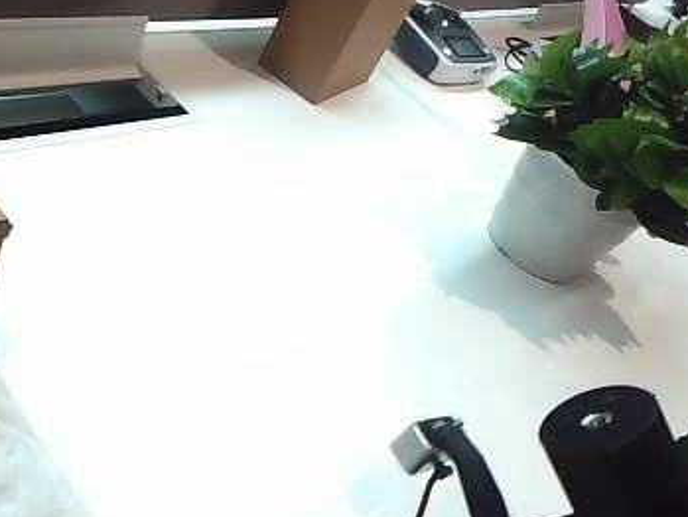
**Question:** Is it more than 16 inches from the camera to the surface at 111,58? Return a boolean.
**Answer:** true

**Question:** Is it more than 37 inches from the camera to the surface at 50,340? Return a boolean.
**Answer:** false

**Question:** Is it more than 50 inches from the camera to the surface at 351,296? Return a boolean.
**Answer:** false

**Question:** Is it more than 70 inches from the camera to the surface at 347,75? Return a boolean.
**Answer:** false

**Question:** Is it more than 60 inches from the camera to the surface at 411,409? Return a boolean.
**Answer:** false

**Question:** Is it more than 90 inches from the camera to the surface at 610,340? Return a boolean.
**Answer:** false

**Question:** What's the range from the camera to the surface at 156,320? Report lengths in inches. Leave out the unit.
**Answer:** 26.8

